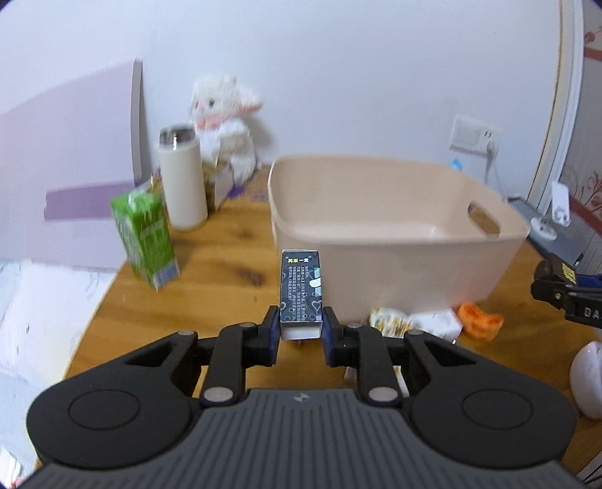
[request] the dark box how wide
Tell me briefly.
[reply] roughly 2.2 cm
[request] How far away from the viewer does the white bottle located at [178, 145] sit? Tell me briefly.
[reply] Around 34.4 cm.
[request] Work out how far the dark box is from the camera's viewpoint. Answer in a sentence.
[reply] Its depth is about 15.3 cm.
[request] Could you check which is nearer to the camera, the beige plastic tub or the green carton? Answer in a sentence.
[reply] The beige plastic tub sits closer.
